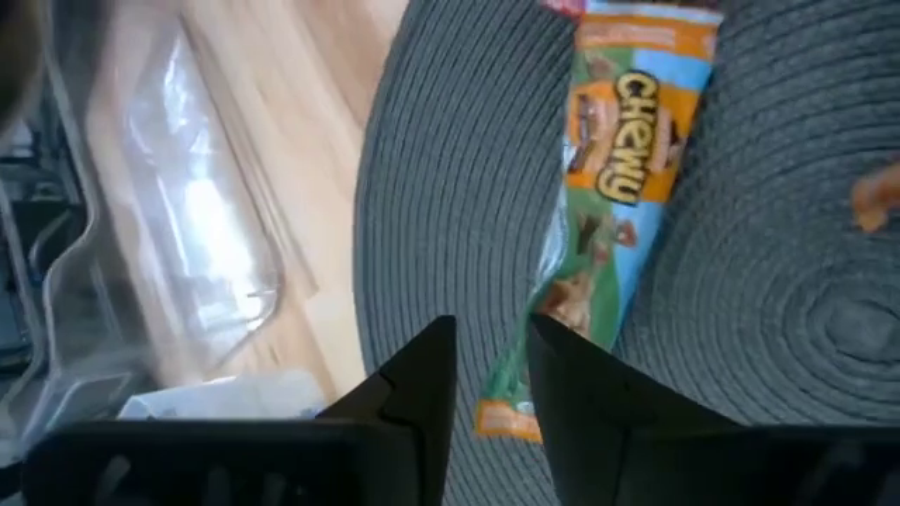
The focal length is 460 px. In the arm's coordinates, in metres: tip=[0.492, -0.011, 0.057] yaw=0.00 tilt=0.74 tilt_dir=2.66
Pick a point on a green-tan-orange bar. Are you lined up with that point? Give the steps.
Green-tan-orange bar: pixel (598, 232)
Spot straight below the gripper: (591, 309)
Offset right in the picture ≈ 0.011 m
Offset up in the picture ≈ 0.026 m
Picture right, in the arm's axes = (cos(yaw), sin(yaw)) = (cos(0.00), sin(0.00)) = (1.000, 0.000)
Picture up, in the arm's axes = (-sin(yaw), cos(yaw)) = (0.000, 1.000)
Move = offset right * picture right + offset up * picture up = 0.011 * (1.000, 0.000) + 0.026 * (0.000, 1.000) = (0.011, 0.026) m
Goal = tip + move = (0.492, -0.011) + (0.011, 0.026) = (0.503, 0.015) m
Distance to move = sqrt(0.011^2 + 0.026^2) = 0.028 m
Lined up (within 0.02 m)? 0.028 >= 0.02, so no
